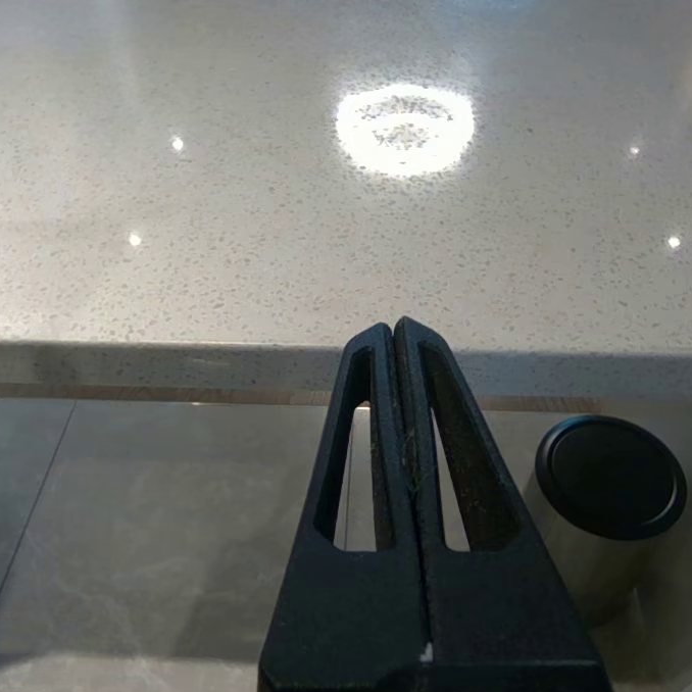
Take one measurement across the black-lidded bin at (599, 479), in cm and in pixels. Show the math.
Real size ≈ 22.9 cm
Opposite edges: (569, 418), (644, 568)
Size in pixels = √((644 − 569)² + (568 − 418)²) = 168 px
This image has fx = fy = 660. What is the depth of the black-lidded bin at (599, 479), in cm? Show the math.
Depth = focal length × real size / size in pixels = 660 × 22.9 / 168 = 90.0 cm
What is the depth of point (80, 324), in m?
0.375
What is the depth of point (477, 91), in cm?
54.0
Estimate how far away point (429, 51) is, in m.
0.592
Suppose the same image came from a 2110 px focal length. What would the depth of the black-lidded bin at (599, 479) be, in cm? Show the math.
Depth = focal length × real size / size in pixels = 2110 × 22.9 / 168 = 287.6 cm
